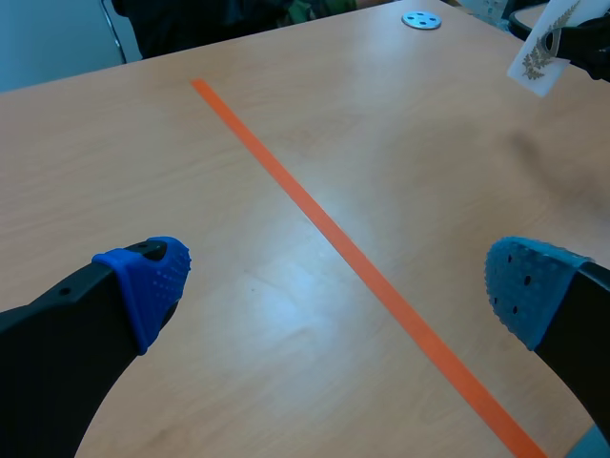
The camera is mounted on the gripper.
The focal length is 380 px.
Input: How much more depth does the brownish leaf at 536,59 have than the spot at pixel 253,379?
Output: 13.4 cm
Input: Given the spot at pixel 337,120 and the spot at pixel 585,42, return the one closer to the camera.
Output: The spot at pixel 585,42
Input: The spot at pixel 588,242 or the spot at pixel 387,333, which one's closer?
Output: The spot at pixel 387,333
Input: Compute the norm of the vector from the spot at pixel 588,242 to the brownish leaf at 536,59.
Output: 21.3 cm
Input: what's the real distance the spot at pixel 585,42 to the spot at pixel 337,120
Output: 26.6 cm
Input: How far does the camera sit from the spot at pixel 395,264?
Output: 35.4 cm
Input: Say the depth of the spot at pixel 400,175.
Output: 42.8 cm
